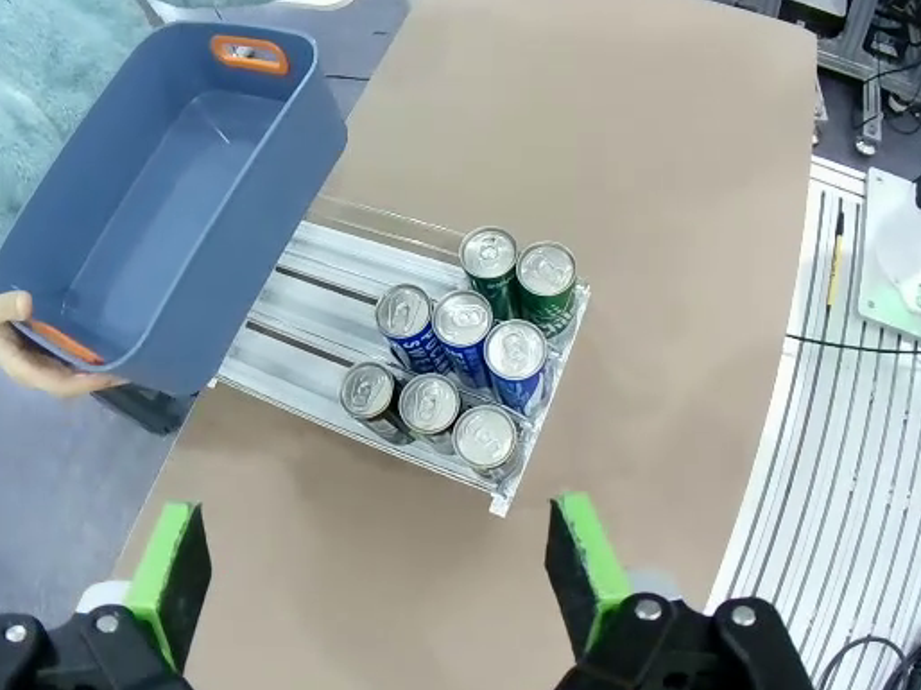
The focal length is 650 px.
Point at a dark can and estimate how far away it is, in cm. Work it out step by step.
Position in the image: (405, 305)
Endpoints: (387, 340), (430, 326)
Span in pixels = √((430 − 387)² + (340 − 326)²) = 45 px
Physical span ≈ 3.8 cm
Depth = focal length × physical span ÷ span in pixels = 650 × 3.8 ÷ 45 = 54.9 cm
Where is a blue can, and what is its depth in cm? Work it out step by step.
Position in the image: (516, 348)
Endpoints: (490, 369), (545, 369)
Span in pixels = 545 − 490 = 55 px
Physical span ≈ 4.5 cm
Depth = focal length × physical span ÷ span in pixels = 650 × 4.5 ÷ 55 = 53.2 cm
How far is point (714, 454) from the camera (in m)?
0.565
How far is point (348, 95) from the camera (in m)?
2.107
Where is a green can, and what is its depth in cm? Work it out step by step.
Position in the image: (545, 273)
Endpoints: (520, 289), (574, 289)
Span in pixels = 574 − 520 = 54 px
Physical span ≈ 4.6 cm
Depth = focal length × physical span ÷ span in pixels = 650 × 4.6 ÷ 54 = 55.4 cm
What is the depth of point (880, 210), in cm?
71.4
